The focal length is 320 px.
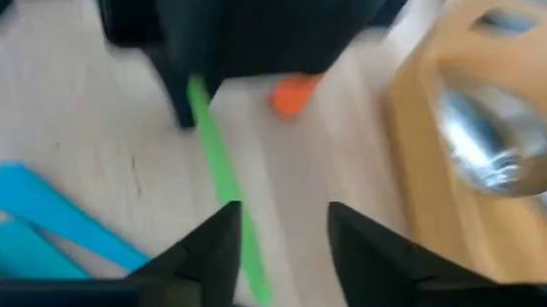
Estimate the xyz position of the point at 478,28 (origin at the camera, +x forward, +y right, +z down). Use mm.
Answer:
(228, 140, -86)

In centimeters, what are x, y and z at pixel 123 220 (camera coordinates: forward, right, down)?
(15.9, -7.6, 3.4)

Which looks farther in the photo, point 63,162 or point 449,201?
point 449,201

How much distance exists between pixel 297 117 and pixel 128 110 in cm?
10.6

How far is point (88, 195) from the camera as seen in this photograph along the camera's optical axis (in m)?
0.158

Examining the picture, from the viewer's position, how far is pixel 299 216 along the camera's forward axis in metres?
0.192

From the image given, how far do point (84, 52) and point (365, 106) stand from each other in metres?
0.190

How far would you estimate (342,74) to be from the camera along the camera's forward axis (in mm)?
247

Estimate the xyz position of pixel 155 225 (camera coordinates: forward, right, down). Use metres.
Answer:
(0.163, -0.061, 0.037)

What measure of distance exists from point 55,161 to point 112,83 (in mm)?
55

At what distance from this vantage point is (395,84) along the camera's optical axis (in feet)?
0.784

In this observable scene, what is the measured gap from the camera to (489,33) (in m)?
0.234

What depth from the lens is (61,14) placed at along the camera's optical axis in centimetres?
18.9

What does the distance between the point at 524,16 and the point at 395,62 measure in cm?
8.4

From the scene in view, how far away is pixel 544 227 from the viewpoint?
24.7 centimetres

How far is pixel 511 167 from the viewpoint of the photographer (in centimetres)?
21.2

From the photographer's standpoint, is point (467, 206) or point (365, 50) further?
point (365, 50)

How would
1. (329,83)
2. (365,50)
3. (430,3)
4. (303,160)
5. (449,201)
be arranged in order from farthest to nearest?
(430,3) > (365,50) > (329,83) > (303,160) > (449,201)

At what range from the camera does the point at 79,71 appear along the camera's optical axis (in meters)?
0.180

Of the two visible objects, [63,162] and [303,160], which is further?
[303,160]

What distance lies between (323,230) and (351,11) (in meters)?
0.140

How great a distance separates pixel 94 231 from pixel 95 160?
0.124ft

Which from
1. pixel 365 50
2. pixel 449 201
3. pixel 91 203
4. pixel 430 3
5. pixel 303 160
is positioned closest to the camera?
pixel 91 203
